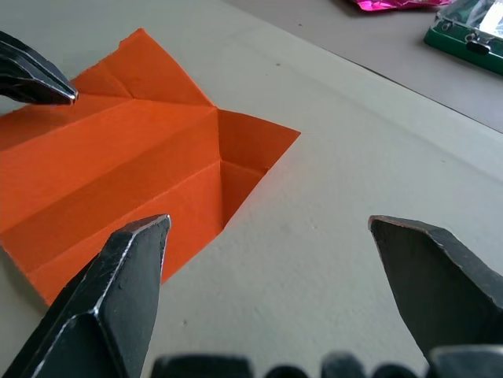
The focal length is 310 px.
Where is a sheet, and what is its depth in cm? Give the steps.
Location: (141, 157)
Edges: (11, 256), (208, 98)
Size in pixels = sqrt((208 - 11)**2 + (256 - 98)**2) = 253 px
True size ~ 14.3 cm
Distance = focal length * true size / size in pixels = 310 * 14.3 / 253 = 17.5 cm
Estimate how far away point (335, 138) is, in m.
0.199
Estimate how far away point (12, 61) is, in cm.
15.7
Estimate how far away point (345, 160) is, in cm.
18.8
